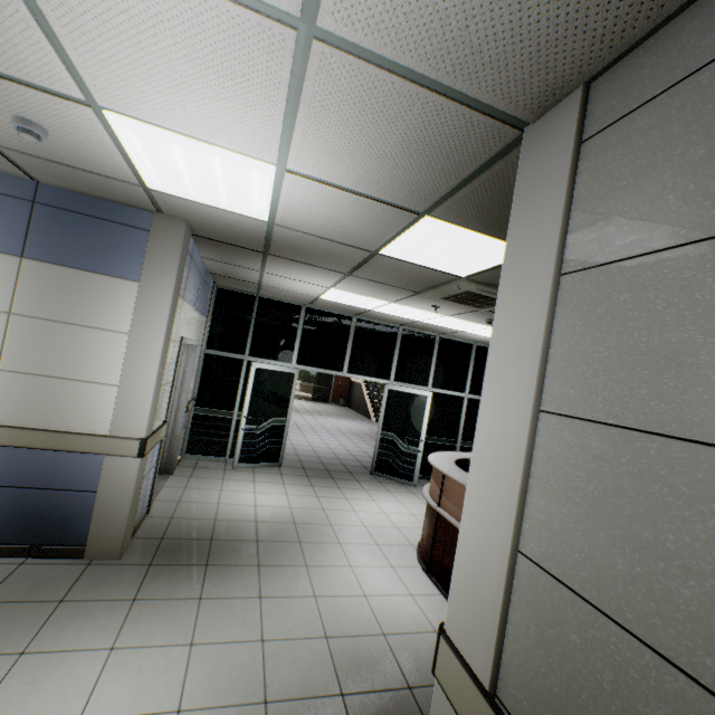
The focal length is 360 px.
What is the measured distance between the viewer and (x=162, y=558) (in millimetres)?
3508

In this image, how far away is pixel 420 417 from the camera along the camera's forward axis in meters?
7.41

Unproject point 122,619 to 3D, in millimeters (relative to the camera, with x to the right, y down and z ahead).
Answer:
(-1761, 1962, 2678)

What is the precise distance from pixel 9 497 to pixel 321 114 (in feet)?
13.1

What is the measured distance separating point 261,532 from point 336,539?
3.06ft

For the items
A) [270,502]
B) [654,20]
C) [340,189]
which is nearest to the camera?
[654,20]

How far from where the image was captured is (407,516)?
5.68 metres

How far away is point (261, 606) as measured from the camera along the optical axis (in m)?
3.08

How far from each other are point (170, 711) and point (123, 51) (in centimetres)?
340

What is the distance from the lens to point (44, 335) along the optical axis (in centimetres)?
319

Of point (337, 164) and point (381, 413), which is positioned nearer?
point (337, 164)

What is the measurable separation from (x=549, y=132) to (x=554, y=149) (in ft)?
0.34

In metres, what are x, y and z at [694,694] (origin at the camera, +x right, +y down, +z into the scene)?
(0.70, 0.70, 0.74)

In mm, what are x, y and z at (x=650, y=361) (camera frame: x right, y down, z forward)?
(769, 10, 938)

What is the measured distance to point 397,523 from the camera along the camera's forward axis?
17.5 ft

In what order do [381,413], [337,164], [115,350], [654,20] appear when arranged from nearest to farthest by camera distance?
[654,20] → [337,164] → [115,350] → [381,413]

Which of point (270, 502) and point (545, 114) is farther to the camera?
point (270, 502)

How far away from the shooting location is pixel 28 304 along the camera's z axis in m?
3.16

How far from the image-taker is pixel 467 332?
720 centimetres

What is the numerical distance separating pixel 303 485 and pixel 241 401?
1.99 metres

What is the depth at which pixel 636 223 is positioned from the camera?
104cm

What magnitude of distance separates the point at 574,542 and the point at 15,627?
355 centimetres

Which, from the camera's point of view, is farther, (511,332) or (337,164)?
(337,164)
